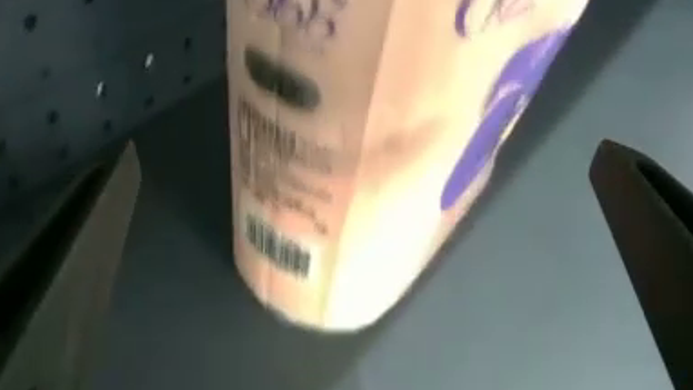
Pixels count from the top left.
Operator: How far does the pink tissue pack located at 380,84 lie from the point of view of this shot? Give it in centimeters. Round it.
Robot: about 14 centimeters
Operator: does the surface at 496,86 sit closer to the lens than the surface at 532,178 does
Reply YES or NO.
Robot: YES
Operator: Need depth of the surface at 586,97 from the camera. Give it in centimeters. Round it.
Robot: about 37 centimeters
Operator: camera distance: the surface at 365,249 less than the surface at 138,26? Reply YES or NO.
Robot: YES
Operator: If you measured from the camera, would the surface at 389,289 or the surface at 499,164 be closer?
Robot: the surface at 389,289
